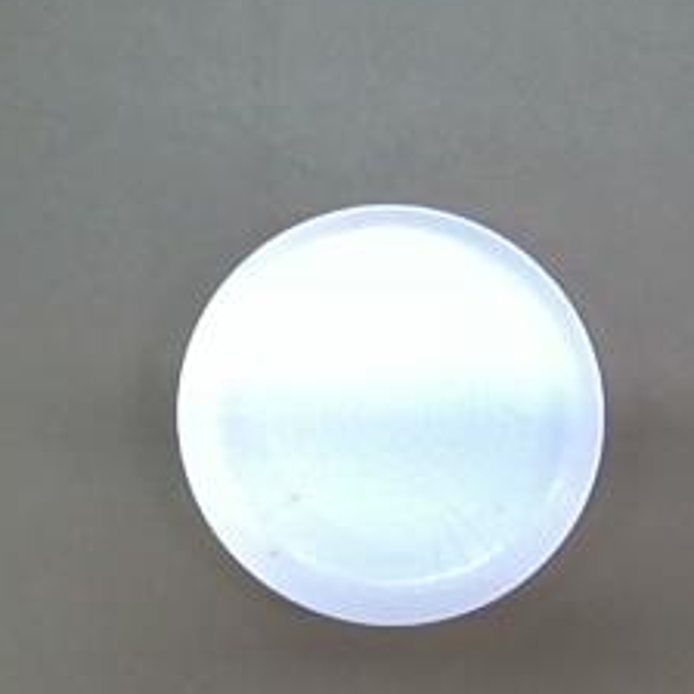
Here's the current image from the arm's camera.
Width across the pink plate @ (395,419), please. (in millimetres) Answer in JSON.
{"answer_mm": 186}
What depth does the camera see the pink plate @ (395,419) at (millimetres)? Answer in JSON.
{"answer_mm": 533}
